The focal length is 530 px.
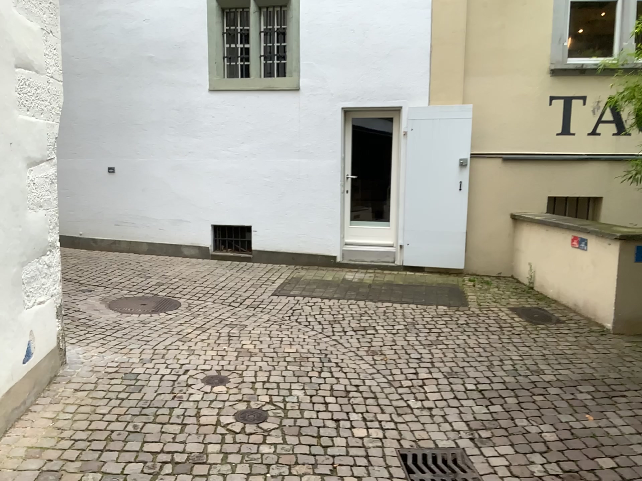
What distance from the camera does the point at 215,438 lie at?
3000 mm

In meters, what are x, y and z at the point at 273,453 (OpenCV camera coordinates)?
(-0.23, 1.14, 2.88)

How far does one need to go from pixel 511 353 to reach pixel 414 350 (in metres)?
0.81

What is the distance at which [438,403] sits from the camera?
141 inches

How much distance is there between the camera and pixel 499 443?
308 centimetres

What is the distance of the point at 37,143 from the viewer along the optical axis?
3357mm

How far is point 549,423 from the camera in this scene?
3.30 meters

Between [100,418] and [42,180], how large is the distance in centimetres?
154

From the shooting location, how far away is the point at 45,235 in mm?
3543

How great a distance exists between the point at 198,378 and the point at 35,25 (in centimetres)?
254

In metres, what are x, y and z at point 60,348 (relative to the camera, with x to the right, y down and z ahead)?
(-1.86, 0.78, 3.89)

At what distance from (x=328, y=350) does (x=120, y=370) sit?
5.40ft

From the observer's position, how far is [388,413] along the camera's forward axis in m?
3.42

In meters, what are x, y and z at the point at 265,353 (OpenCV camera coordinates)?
(-0.41, 0.92, 4.38)

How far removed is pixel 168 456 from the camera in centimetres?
280

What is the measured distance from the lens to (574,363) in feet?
14.0
